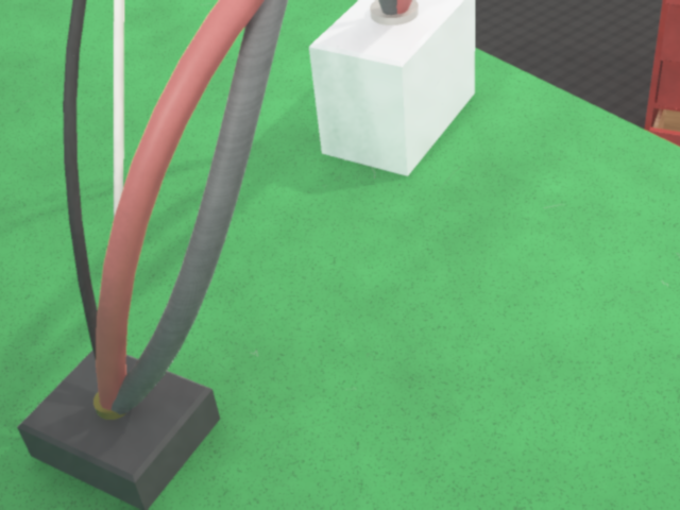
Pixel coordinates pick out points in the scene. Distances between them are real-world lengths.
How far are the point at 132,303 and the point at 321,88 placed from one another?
17.4 cm

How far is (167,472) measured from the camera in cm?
44.6

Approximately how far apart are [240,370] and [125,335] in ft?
0.323

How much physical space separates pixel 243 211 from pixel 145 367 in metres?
0.198

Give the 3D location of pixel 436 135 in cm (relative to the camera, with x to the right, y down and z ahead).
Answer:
(6.2, -7.7, 63.2)

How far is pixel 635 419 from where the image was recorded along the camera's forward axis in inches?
17.97

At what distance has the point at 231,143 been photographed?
366 millimetres

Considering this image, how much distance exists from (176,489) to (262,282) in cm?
14.0

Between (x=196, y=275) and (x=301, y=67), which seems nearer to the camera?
(x=196, y=275)

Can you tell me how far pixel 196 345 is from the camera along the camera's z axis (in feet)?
1.698

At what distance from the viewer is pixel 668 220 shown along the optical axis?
55.9 cm

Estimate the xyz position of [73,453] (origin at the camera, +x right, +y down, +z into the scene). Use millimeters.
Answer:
(-120, 89, 440)

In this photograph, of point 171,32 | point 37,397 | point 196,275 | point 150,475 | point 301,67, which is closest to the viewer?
point 196,275

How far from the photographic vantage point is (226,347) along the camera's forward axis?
51.4cm

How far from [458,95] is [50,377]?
317 mm

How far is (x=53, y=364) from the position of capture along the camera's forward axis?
516 millimetres

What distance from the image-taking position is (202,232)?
0.377m

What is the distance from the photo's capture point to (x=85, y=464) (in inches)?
17.35

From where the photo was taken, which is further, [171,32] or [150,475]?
[171,32]

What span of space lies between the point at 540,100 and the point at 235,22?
0.354m

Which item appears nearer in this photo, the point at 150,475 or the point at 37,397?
the point at 150,475

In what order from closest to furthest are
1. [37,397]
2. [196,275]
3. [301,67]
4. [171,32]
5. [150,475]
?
1. [196,275]
2. [150,475]
3. [37,397]
4. [301,67]
5. [171,32]

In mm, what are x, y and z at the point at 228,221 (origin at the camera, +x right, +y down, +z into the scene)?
(-43, -13, 379)
